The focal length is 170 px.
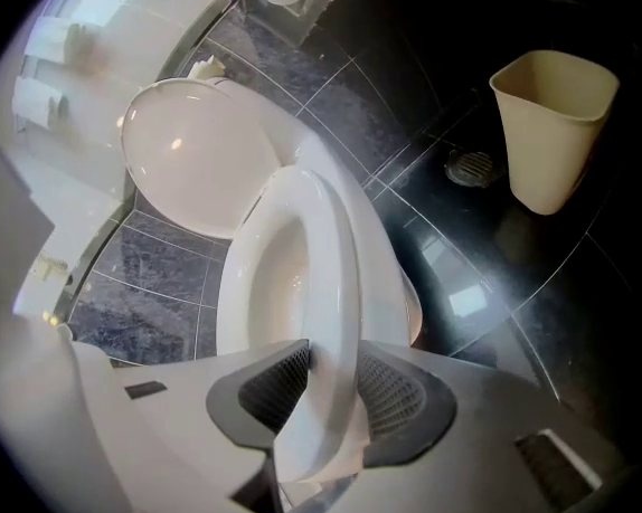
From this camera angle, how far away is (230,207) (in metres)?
0.393

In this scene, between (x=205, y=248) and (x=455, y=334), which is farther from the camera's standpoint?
(x=205, y=248)

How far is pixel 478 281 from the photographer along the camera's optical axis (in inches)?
12.57

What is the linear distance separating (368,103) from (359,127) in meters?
0.097

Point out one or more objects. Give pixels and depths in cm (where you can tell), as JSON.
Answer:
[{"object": "floor drain", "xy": [470, 168], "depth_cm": 39.0}, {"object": "seat", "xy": [332, 256]}]

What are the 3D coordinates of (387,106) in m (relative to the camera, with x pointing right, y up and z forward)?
(0.241, 0.565, 0.481)

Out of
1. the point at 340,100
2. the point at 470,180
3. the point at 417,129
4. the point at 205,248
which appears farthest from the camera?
the point at 205,248

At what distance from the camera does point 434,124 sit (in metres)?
0.523

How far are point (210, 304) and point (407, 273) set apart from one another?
0.698 metres

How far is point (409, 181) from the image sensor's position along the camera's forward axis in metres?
0.554

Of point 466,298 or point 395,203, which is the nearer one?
point 466,298

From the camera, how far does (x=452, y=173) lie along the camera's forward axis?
43.4cm

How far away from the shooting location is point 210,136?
0.287m

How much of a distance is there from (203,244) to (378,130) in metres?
0.901

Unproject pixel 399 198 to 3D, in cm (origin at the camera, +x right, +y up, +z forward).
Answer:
(29.1, 21.7, 56.9)

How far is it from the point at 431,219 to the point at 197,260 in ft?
2.930

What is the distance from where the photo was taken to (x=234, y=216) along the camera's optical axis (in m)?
0.407

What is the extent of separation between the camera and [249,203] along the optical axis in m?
0.390
